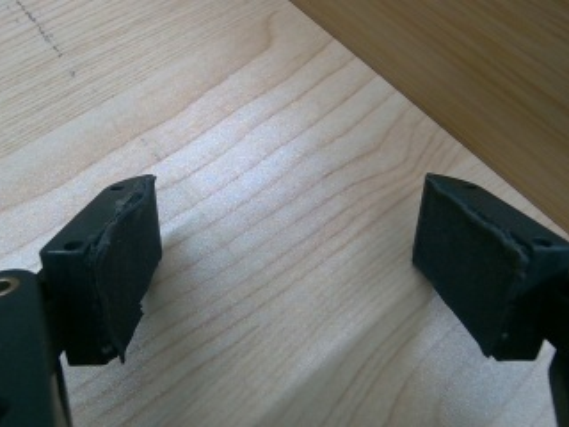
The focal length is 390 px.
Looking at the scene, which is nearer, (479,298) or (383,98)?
(479,298)

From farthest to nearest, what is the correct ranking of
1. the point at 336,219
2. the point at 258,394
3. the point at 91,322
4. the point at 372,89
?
the point at 372,89 > the point at 336,219 > the point at 258,394 > the point at 91,322

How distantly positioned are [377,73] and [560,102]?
0.184 feet

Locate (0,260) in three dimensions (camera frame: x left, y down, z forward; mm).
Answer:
(75, 13, 98)

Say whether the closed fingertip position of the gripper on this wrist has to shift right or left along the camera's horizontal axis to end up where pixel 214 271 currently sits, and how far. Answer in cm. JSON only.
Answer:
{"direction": "left", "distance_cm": 1.7}

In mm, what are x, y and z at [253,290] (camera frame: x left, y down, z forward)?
(8, 20, 99)

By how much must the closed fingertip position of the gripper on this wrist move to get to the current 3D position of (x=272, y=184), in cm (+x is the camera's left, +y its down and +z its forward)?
(0.2, -0.4, 0.4)

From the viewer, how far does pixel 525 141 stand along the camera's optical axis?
0.104 m

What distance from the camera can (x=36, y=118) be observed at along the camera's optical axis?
117mm

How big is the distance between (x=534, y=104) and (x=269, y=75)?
3.01 inches

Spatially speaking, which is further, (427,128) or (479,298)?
(427,128)

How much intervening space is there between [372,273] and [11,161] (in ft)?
0.359

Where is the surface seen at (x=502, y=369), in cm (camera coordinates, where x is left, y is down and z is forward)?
(-5.2, 3.7, 9.5)

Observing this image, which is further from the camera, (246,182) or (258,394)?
(246,182)

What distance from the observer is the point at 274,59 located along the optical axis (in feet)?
0.438

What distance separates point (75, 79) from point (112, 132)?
0.027 meters

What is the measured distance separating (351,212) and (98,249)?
0.068 metres

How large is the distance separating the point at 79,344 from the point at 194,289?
0.034 metres

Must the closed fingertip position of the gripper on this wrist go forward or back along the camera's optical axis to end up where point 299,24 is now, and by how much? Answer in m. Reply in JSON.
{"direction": "forward", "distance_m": 0.034}

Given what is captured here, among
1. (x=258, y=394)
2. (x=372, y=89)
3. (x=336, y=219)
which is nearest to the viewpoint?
(x=258, y=394)

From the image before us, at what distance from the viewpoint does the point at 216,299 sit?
0.097 m

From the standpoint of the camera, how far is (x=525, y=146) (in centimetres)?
10.5

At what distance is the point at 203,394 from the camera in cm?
8.8

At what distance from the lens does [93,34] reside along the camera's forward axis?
0.440 feet

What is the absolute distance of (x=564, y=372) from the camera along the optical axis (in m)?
0.065

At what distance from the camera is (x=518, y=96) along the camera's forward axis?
9.9 centimetres

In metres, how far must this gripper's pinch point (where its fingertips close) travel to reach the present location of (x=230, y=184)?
0.015
